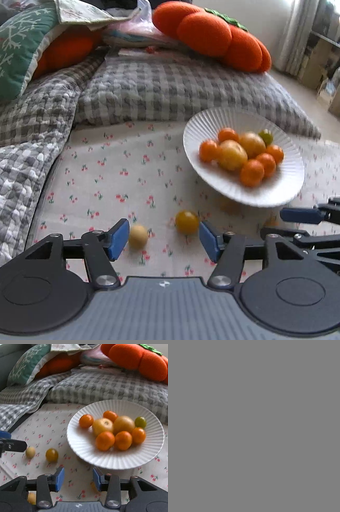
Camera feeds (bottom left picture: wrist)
distance the white ribbed plate at pixel (x=79, y=442) and the orange pumpkin cushion at pixel (x=142, y=359)
(in inches) No need to be exact. Just the number. 14
The darker yellow fruit at pixel (x=52, y=455) — how wide is it in reality, in inches? No need to be exact. Just the number. 1
